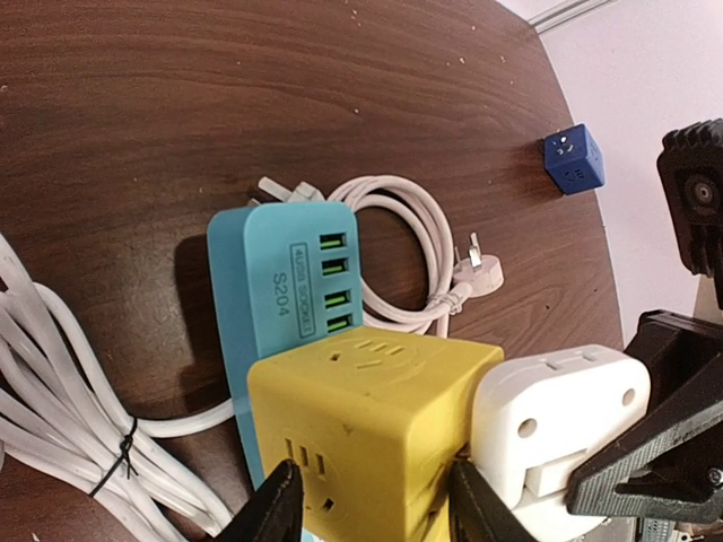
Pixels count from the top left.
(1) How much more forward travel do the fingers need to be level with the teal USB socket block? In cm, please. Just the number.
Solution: 5.4
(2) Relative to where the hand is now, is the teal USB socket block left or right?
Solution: left
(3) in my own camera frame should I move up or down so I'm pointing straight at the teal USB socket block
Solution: up
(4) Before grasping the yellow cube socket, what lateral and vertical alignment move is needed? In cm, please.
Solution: left by 0.2 and up by 2.8
